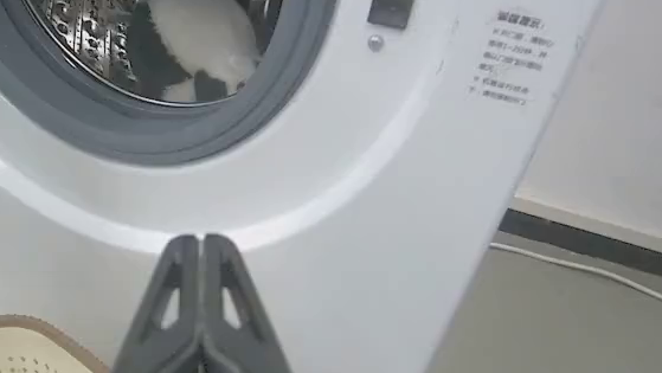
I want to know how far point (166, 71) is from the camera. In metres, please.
0.616 metres
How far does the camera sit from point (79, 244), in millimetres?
504 millimetres
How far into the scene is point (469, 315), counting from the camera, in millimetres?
843 millimetres
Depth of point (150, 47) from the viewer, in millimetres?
618 millimetres
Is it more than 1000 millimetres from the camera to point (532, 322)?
No
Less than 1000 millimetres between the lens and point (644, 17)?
Yes
